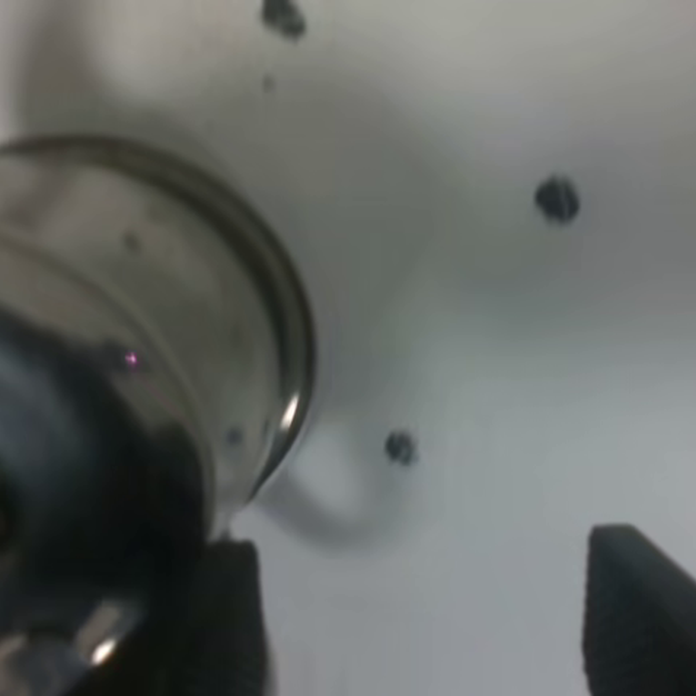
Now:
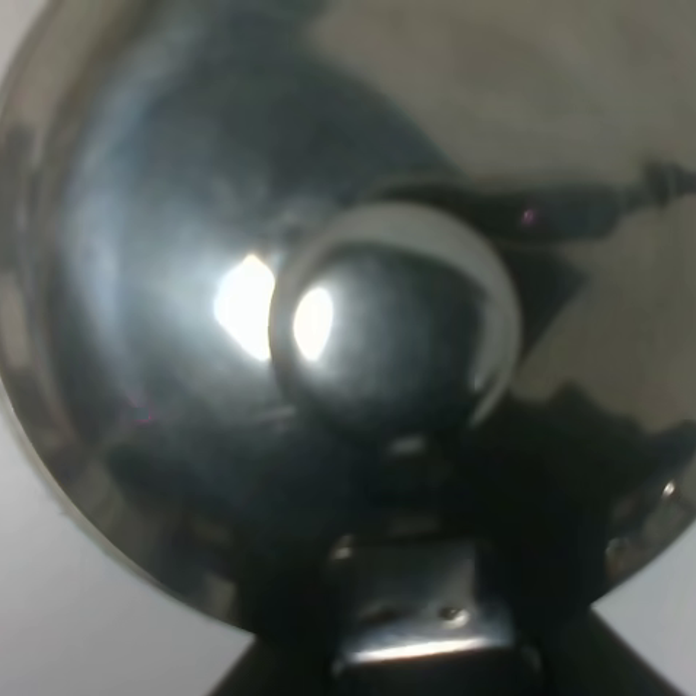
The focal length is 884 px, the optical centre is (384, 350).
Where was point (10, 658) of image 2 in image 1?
out of view
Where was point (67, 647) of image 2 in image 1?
out of view
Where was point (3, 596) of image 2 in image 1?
out of view
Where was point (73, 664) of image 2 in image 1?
out of view
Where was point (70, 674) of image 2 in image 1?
out of view
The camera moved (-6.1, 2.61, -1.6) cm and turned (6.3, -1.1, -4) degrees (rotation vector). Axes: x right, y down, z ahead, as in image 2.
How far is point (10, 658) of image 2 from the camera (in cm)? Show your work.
In image 1: out of view, so can't triangulate
Depth ≈ 23.7 cm
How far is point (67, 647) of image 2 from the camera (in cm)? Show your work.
In image 1: out of view, so can't triangulate
Depth ≈ 23.7 cm
